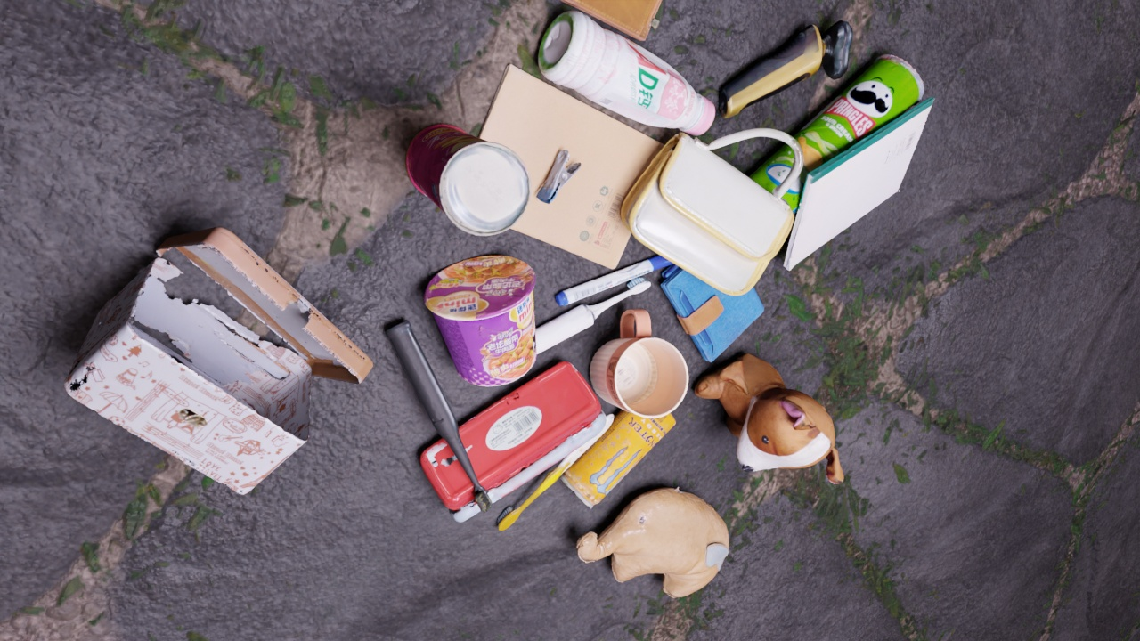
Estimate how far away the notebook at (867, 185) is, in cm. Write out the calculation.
Edge pixels: (933, 99), (786, 268)
True size across the line of sight: about 26.4 cm
Size in pixels = sqrt((933 - 786)^2 + (268 - 99)^2) = 224 px
Focal length: about 820 px
Distance from the camera = focal length * true size / size in pixels = 820 * 26.4 / 224 = 96.6 cm
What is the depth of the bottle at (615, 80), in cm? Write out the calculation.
Edge pixels: (543, 34), (709, 129)
True size across the line of sight: about 19.1 cm
Size in pixels = sqrt((709 - 543)^2 + (129 - 34)^2) = 191 px
Distance from the camera = focal length * true size / size in pixels = 820 * 19.1 / 191 = 82.0 cm
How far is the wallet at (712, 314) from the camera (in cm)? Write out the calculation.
Edge pixels: (670, 266), (724, 351)
True size across the line of sight: about 12.0 cm
Size in pixels = sqrt((724 - 670)^2 + (351 - 266)^2) = 101 px
Distance from the camera = focal length * true size / size in pixels = 820 * 12.0 / 101 = 97.4 cm
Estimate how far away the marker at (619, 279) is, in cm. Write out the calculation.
Edge pixels: (555, 301), (667, 259)
True size across the line of sight: about 13.3 cm
Size in pixels = sqrt((667 - 555)^2 + (301 - 259)^2) = 120 px
Distance from the camera = focal length * true size / size in pixels = 820 * 13.3 / 120 = 90.9 cm
